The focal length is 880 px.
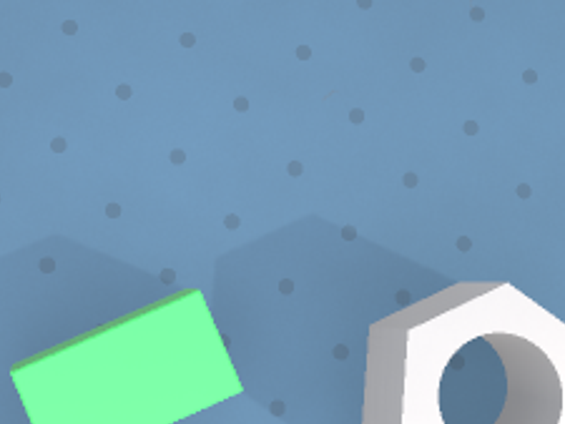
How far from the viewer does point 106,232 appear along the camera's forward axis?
0.606 feet

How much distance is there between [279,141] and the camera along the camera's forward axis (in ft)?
0.645

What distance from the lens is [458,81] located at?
209 mm

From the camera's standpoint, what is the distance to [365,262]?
200mm

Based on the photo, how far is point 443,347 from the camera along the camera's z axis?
0.181 m

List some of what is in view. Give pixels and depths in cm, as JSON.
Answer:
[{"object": "block", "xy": [124, 380], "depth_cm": 16.7}, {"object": "nut", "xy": [531, 410], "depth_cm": 19.6}]

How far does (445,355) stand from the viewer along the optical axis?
181 mm

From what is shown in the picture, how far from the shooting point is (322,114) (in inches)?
7.86

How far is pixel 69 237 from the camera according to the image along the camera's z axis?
183 mm
